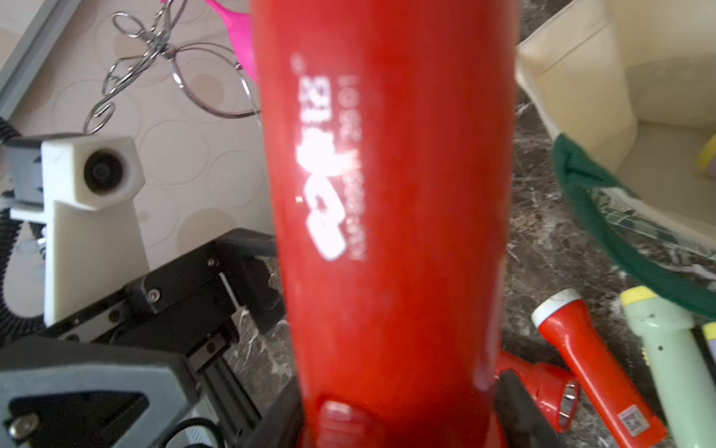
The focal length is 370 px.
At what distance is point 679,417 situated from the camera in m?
0.252

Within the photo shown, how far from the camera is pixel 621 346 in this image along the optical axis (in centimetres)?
31.1

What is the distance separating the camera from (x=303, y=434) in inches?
3.21

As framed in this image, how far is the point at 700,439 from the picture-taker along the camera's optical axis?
24.1 cm

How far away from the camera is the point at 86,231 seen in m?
0.207

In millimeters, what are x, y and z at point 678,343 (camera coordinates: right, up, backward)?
(237, -83, -257)

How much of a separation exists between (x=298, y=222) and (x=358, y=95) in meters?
0.019

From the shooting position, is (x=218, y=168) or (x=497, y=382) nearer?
(x=497, y=382)

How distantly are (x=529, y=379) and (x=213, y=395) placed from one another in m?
0.586

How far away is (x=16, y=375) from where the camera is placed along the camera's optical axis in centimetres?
14.7

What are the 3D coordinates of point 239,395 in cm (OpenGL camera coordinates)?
(-18.7, -25.8, -67.3)

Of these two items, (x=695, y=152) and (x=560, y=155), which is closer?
(x=560, y=155)

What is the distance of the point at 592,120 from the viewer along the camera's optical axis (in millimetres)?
256

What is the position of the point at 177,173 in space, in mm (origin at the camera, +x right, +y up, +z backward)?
(-305, 85, -683)

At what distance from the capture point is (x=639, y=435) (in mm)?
267

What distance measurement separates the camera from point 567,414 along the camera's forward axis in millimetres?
305

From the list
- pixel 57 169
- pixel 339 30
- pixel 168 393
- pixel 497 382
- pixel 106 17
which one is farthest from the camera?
pixel 106 17

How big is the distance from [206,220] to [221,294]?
51.2 cm

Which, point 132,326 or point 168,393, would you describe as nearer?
point 168,393

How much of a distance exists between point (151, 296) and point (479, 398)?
0.662 ft

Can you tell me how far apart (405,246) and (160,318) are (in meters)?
0.209

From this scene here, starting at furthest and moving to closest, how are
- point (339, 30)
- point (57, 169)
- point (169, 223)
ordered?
point (169, 223) > point (57, 169) > point (339, 30)
